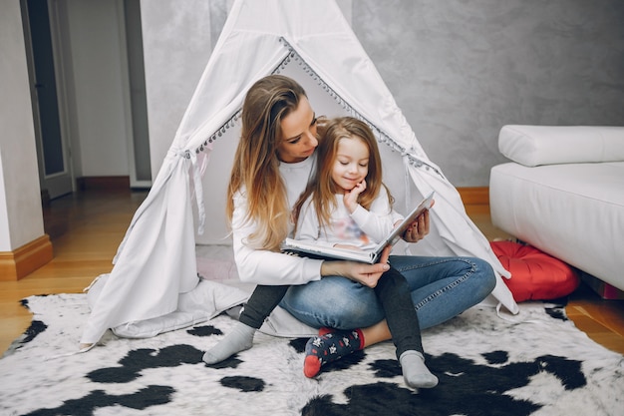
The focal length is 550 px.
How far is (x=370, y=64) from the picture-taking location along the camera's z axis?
1.88 metres

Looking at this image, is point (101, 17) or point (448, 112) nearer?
point (448, 112)

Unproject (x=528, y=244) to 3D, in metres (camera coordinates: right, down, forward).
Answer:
(0.89, 0.15, 2.27)

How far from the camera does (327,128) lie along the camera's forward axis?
61.5 inches

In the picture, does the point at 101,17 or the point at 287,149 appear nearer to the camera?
the point at 287,149

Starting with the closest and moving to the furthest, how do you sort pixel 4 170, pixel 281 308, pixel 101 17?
pixel 281 308 < pixel 4 170 < pixel 101 17

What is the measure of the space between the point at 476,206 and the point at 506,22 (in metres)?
1.17

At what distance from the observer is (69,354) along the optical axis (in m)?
1.54

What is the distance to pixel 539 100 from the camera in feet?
11.6

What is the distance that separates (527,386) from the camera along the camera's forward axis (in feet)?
4.29

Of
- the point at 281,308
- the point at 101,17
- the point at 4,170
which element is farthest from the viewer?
the point at 101,17

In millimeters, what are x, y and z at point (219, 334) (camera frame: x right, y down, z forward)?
(-283, 389, 1688)

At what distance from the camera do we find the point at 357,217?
4.85 feet

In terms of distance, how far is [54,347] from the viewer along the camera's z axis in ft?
5.23

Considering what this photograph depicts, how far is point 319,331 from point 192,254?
0.51 meters

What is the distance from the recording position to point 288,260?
1422mm

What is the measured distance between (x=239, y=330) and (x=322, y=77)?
864 millimetres

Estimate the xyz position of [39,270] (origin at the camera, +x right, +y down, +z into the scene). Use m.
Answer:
(-1.18, 0.27, 2.38)

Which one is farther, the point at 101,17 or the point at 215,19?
the point at 101,17

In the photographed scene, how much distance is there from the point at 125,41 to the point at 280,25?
10.4 feet

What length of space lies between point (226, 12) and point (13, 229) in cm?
151

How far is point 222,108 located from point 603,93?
2811mm

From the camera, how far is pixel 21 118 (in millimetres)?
2373
